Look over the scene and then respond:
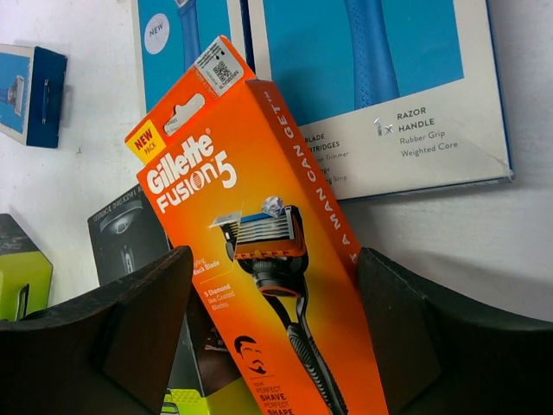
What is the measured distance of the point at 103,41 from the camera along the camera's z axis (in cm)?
35.3

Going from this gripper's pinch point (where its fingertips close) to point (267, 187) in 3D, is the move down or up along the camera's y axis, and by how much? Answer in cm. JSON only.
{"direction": "up", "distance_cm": 2.7}

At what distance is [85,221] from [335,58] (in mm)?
341

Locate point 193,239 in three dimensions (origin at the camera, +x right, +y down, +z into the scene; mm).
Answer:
(-44, 18, 187)

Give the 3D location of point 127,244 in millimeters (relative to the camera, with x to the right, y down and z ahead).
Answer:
(-101, 26, 232)

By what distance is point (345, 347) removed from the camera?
154 millimetres

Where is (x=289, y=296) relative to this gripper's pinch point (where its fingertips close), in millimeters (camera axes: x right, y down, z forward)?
(10, 23, 11)

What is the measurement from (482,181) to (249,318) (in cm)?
12.7

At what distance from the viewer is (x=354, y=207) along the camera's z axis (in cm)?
19.1

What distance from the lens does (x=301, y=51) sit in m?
0.171

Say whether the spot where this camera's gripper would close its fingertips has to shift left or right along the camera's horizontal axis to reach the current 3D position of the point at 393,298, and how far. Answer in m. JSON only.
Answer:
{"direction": "right", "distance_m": 0.038}

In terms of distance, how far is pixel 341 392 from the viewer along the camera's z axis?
0.528 feet

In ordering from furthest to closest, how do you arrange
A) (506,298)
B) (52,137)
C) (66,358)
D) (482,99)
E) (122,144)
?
(52,137) → (122,144) → (506,298) → (482,99) → (66,358)

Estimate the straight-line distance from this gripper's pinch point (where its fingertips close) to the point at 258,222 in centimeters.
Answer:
1.5

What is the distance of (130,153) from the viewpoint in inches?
12.80

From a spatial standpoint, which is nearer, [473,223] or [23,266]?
[473,223]

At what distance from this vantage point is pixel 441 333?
2.80 inches

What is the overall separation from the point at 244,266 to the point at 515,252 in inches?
4.88

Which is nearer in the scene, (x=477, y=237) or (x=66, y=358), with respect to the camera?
(x=66, y=358)

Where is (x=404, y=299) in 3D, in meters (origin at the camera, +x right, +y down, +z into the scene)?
(0.035, 0.025, 0.092)

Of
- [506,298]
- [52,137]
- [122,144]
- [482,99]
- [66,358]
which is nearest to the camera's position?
[66,358]

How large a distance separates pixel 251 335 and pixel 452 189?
127mm

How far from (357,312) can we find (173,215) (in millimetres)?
110

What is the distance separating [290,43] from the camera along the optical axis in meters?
0.175

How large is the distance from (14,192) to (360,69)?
575 millimetres

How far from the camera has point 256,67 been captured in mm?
188

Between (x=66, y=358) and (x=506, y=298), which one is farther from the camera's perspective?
(x=506, y=298)
